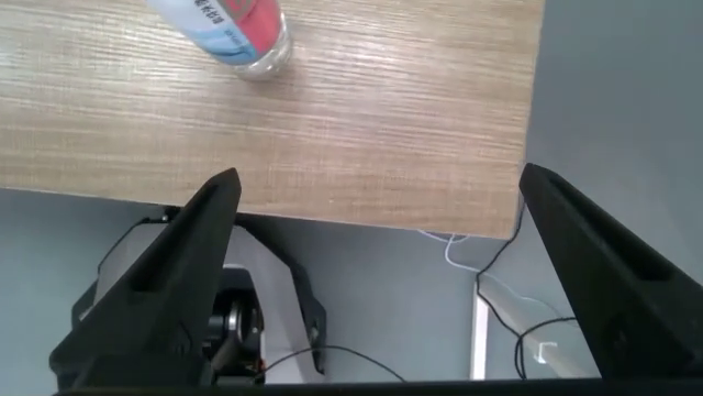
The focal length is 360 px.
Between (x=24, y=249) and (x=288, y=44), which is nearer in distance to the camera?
(x=288, y=44)

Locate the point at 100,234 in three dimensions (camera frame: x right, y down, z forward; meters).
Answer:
(-0.633, 0.097, 0.907)

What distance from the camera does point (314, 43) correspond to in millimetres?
246

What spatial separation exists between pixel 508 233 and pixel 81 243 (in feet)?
3.364

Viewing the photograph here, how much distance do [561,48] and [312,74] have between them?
3.119 feet

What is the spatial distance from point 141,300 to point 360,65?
213mm

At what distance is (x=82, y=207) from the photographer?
90.2cm

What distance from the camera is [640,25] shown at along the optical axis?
936 millimetres

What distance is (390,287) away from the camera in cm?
94.7

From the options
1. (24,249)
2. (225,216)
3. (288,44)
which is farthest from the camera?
(24,249)

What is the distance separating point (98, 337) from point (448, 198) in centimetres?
23.2

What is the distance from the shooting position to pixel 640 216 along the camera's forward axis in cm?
95.6

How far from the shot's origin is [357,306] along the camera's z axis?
94.7 cm

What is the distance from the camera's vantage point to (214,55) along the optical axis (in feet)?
0.650

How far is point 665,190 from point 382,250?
77.4 cm

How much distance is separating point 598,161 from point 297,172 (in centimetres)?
98.7

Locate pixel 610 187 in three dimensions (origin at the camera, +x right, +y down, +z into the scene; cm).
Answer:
(69.7, -2.4, 95.2)

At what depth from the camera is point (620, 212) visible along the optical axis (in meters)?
0.957

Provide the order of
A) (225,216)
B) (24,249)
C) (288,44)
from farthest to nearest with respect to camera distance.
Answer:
(24,249), (288,44), (225,216)

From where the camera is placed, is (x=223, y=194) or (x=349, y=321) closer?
(x=223, y=194)

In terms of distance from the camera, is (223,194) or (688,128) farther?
(688,128)

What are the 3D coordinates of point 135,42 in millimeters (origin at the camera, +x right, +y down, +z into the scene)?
(-145, -105, 242)

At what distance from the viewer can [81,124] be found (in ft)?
0.804
